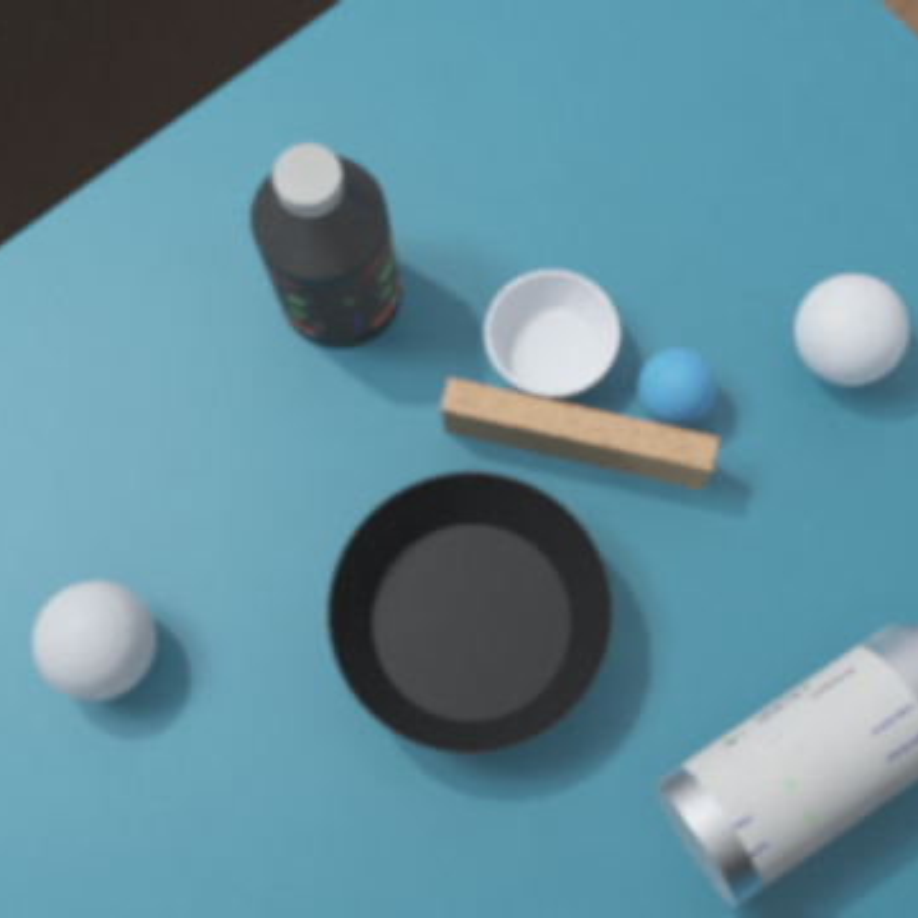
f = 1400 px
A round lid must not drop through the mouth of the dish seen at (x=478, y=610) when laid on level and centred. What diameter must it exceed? ~5.3 inches
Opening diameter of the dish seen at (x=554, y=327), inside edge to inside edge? ~2.6 inches
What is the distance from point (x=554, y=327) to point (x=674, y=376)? ~3.2 inches
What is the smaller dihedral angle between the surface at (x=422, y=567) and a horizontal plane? ~0°
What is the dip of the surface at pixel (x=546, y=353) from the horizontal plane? ~0°
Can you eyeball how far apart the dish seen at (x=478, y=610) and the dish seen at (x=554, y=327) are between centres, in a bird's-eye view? ~6.0 inches
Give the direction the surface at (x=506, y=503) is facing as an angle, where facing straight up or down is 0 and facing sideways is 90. ~61°
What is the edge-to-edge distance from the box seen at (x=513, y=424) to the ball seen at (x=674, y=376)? ~0.3 inches
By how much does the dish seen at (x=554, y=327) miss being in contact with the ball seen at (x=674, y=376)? ~0.7 inches
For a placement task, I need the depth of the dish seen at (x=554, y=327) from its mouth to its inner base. ~1.0 inches
